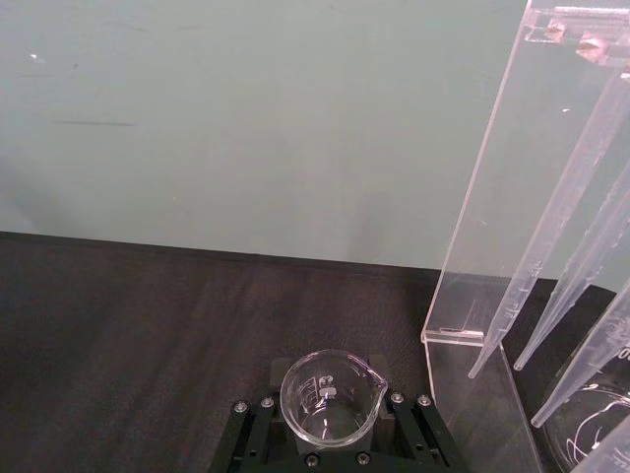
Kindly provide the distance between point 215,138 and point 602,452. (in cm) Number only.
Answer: 53.1
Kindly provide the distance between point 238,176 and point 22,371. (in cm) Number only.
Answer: 40.5
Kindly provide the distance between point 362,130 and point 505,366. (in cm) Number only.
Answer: 36.5
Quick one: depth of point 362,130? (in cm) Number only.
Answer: 51.4
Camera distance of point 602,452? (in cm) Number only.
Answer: 10.2
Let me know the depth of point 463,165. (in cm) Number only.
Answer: 52.9
